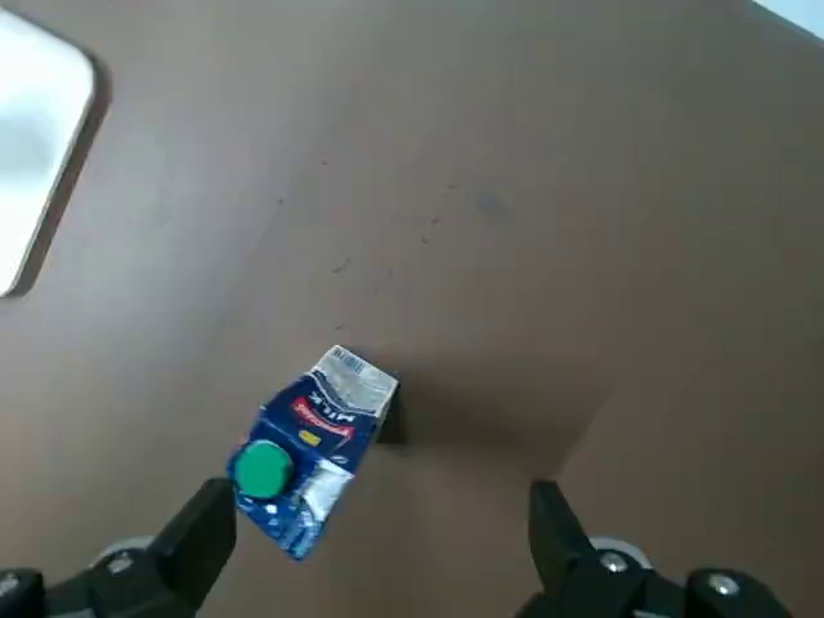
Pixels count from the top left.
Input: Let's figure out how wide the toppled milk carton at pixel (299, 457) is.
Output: Around 0.068 m, I'd say.
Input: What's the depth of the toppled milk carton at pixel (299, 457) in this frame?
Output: Somewhere near 0.298 m.
